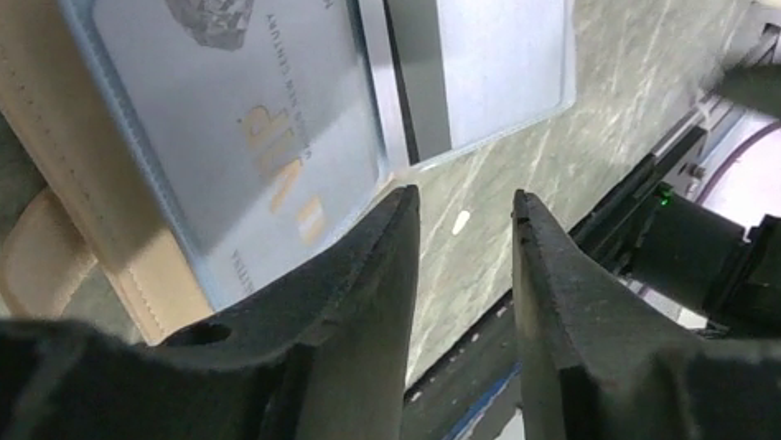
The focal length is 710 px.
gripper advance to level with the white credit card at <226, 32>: 1.3 cm
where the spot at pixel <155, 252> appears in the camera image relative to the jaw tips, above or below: below
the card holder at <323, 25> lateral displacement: 3.1 cm to the left
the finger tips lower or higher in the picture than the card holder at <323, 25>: lower
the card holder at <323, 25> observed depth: 15.4 cm
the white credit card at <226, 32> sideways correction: 4.3 cm to the left
